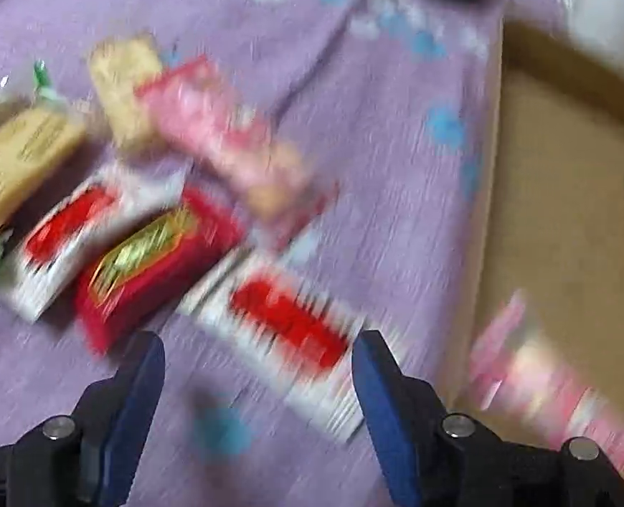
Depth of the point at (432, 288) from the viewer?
Roughly 17.1 cm
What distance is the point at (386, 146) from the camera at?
Roughly 20.0 cm
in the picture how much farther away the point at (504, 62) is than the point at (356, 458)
Roughly 8.8 cm
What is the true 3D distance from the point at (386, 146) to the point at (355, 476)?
Roughly 14.2 cm
